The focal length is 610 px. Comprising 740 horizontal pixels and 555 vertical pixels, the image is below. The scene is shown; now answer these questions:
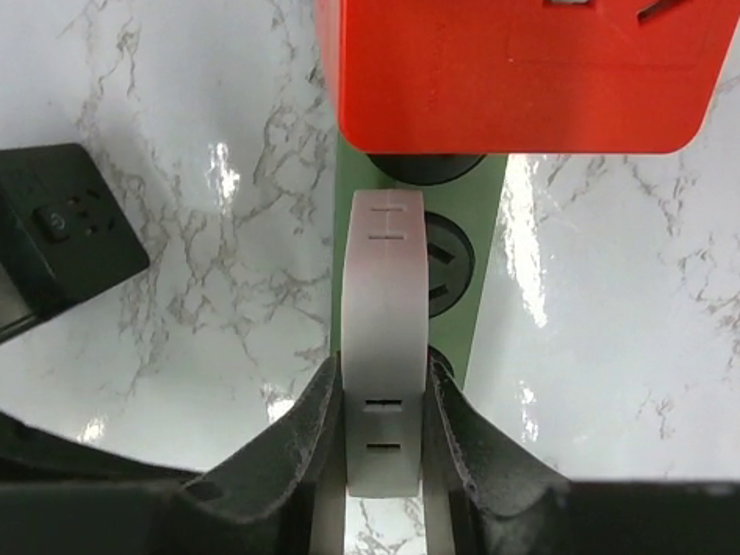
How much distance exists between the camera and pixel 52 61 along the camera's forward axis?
0.823 feet

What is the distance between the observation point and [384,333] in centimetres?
12.2

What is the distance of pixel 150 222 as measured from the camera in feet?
0.867

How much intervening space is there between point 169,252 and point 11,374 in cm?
10.4

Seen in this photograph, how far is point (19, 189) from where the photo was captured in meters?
0.211

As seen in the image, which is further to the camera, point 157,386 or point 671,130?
point 157,386

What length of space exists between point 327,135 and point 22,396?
7.64 inches

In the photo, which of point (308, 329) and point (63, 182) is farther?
point (308, 329)

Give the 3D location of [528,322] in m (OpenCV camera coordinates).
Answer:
(0.067, 0.019, 0.255)

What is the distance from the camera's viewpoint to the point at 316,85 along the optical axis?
0.789 ft

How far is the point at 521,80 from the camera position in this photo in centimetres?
11.8

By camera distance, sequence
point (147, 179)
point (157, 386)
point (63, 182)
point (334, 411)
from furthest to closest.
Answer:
point (157, 386) → point (147, 179) → point (63, 182) → point (334, 411)

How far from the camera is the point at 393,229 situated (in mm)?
139

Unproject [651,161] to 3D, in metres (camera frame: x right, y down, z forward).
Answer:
(0.109, -0.045, 0.232)

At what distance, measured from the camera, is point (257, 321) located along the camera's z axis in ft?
0.887

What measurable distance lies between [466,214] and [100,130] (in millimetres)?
167

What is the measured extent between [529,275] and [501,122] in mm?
136

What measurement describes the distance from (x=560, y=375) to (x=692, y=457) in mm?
71

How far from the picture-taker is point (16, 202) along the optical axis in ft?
0.680

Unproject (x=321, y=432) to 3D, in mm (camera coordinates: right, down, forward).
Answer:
(-8, 25, 99)

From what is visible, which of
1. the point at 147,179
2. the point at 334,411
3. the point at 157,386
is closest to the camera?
the point at 334,411

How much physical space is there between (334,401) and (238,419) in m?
0.184

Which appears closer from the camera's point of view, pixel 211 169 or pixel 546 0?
pixel 546 0
